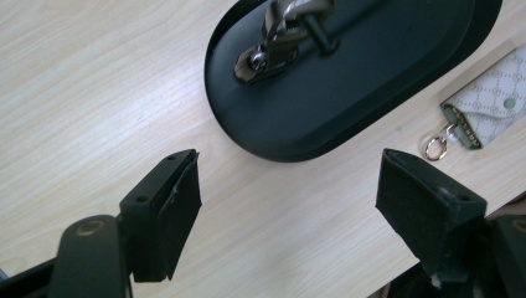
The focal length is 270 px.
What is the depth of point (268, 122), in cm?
26.5
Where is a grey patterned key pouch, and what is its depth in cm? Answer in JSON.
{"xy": [483, 109], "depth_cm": 26.2}
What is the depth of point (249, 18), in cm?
24.6
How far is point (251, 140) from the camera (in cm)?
26.5
